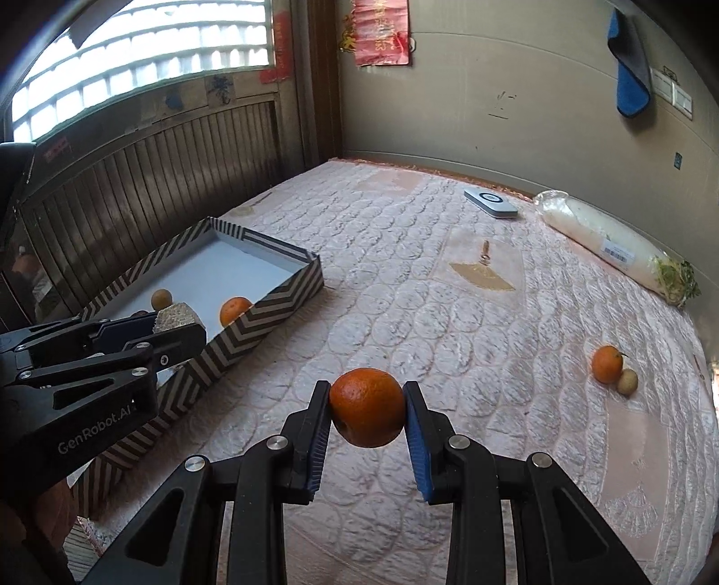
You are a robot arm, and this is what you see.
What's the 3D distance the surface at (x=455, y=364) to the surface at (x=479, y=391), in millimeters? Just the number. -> 29
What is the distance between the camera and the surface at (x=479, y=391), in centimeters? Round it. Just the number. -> 18
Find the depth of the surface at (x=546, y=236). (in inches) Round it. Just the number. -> 13
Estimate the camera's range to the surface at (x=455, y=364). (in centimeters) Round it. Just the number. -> 20
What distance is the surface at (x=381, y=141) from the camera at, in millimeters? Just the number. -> 706
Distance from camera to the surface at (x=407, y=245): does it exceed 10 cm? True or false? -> true
